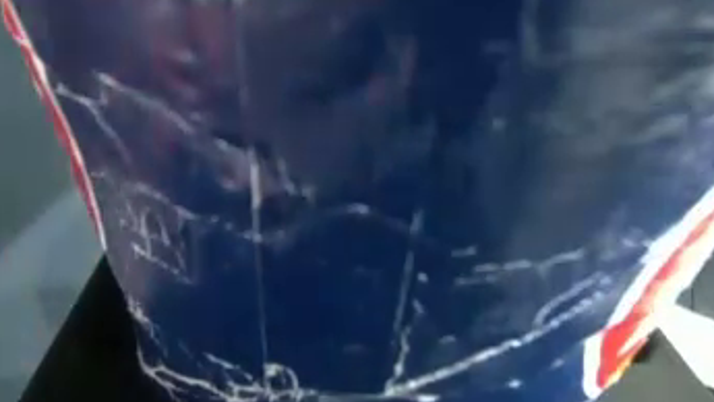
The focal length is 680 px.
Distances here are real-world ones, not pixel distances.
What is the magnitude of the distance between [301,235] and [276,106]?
11 mm

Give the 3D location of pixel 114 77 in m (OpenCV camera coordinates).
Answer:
(-0.018, -0.009, 0.049)

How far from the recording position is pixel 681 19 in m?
0.042

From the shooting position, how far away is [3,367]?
0.269 metres

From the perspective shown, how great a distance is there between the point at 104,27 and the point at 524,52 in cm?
2.8

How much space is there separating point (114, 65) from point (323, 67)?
0.052 feet

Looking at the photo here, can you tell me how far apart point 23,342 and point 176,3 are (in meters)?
0.278

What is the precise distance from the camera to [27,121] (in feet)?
1.146

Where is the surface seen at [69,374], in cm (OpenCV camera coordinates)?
(-3.5, 2.1, 7.9)

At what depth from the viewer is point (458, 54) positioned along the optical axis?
4.3 cm

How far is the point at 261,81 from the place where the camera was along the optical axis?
0.045 meters

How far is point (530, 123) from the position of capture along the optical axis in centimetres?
4.5

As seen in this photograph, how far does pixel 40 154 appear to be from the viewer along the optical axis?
0.338 m

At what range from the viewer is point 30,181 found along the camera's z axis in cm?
32.6

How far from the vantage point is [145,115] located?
0.050 meters

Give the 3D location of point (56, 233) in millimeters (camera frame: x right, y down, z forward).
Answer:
(-144, 16, 312)

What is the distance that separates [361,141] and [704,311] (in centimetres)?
50.0
